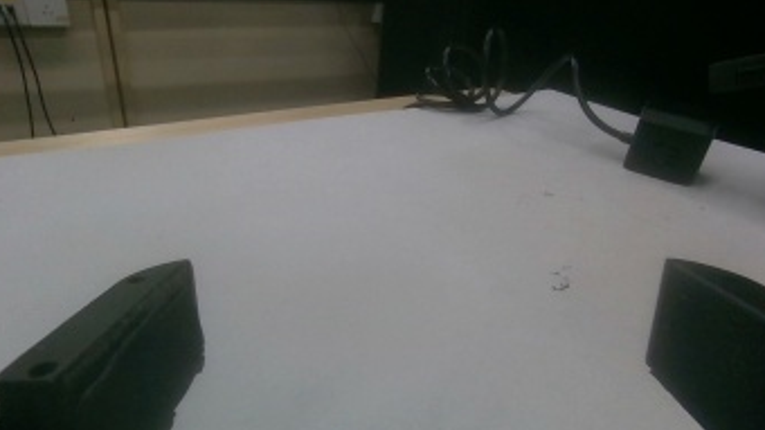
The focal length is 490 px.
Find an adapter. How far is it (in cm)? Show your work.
Location: (671, 145)
Opposite edges: (660, 179), (678, 116)
Span in the image = √((678 - 660)² + (179 - 116)²) = 66 px
Actual span ≈ 5.4 cm
Distance = focal length × actual span / span in the image = 490 × 5.4 / 66 = 40.1 cm
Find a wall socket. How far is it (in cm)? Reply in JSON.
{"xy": [21, 5], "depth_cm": 110.7}
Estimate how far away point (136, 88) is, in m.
1.350
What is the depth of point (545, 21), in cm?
99.5
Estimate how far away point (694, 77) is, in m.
0.789
